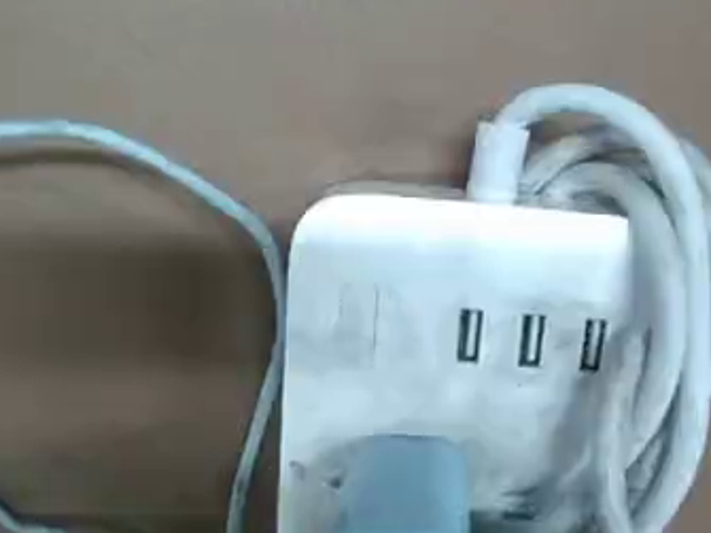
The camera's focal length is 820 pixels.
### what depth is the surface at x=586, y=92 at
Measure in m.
The depth is 0.175 meters.

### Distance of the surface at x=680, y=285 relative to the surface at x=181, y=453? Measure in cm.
approx 12.7 centimeters

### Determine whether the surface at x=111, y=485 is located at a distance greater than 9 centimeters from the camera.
Yes.

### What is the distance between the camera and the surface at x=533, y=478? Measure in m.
The depth is 0.182 meters.

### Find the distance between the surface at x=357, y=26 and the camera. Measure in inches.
Its depth is about 7.7 inches.

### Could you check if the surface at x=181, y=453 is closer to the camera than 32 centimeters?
Yes.

